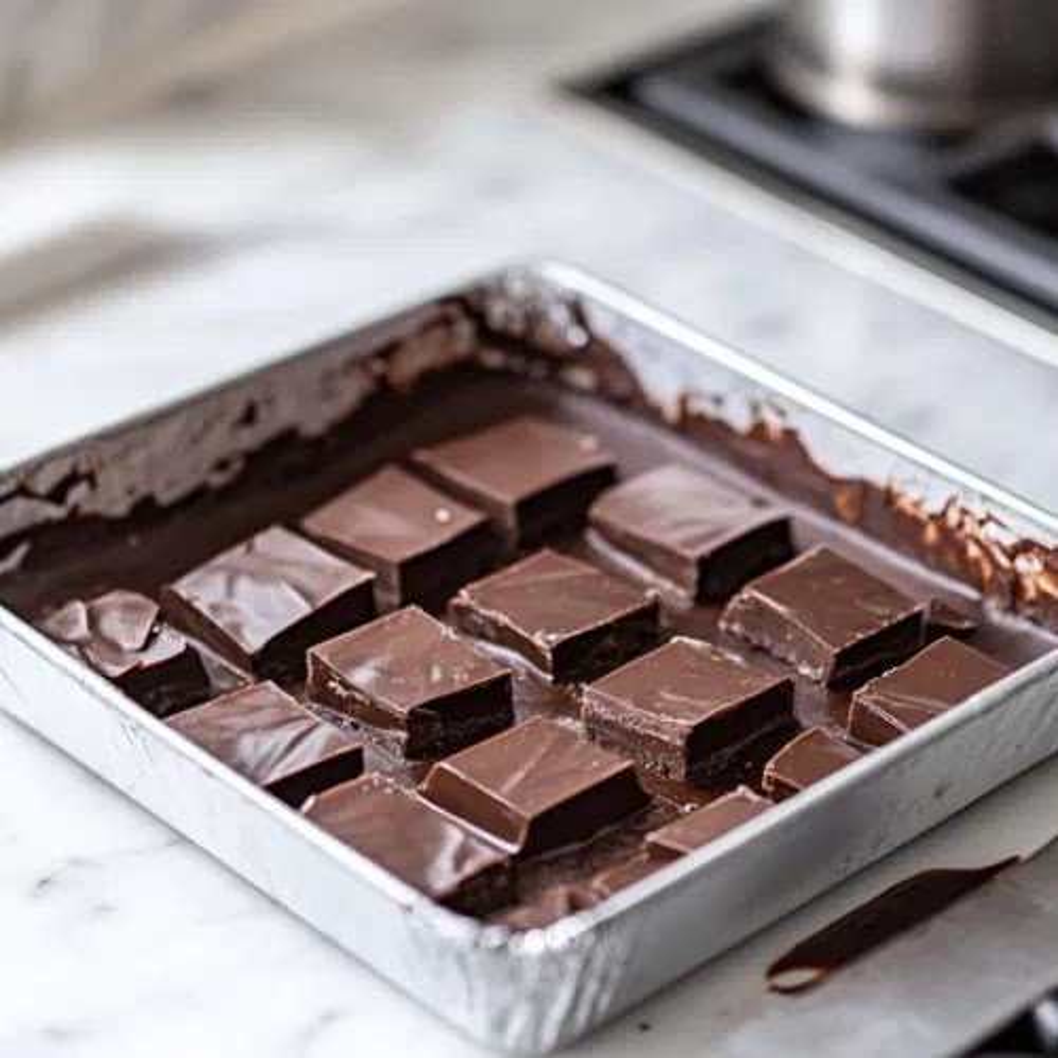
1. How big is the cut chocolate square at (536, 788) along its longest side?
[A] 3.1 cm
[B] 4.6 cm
[B] 4.6 cm
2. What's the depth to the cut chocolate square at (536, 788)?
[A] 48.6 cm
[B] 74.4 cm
[B] 74.4 cm
